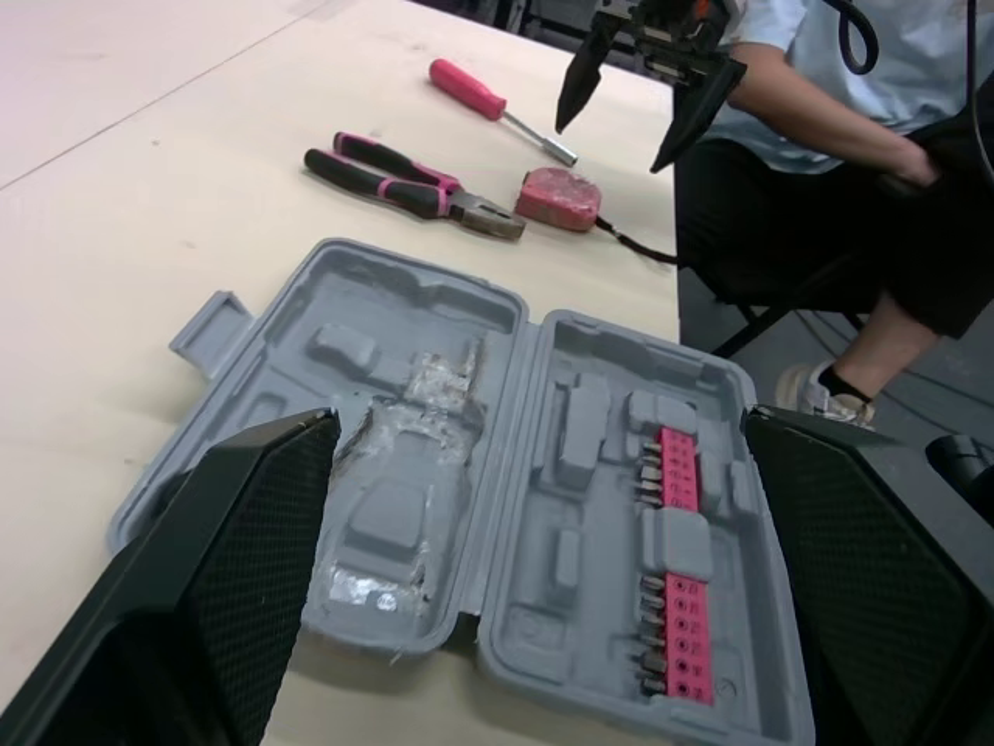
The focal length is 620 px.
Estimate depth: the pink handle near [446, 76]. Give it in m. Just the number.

0.568

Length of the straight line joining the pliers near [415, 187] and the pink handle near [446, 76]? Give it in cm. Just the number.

21.8

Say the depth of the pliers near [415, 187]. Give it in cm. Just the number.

41.1

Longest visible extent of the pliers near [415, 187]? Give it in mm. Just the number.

151

